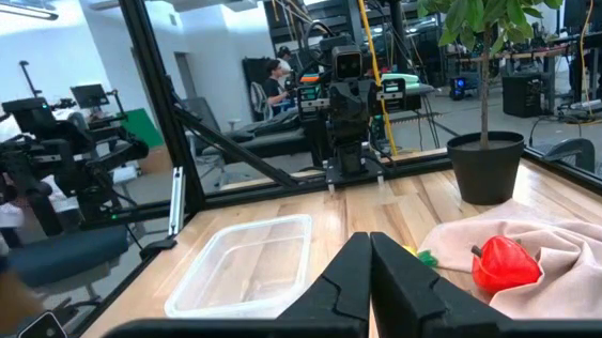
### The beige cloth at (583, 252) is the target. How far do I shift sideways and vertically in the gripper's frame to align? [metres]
Right: 0.240 metres, down: 0.133 metres

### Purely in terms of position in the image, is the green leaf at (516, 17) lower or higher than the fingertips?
Higher

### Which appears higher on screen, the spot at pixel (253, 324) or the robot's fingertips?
The robot's fingertips

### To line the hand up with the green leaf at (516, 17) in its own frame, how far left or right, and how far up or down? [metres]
Right: 0.211 metres, up: 0.102 metres

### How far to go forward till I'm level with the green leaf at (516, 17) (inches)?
15.0 inches

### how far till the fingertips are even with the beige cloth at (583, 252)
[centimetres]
21.1 centimetres

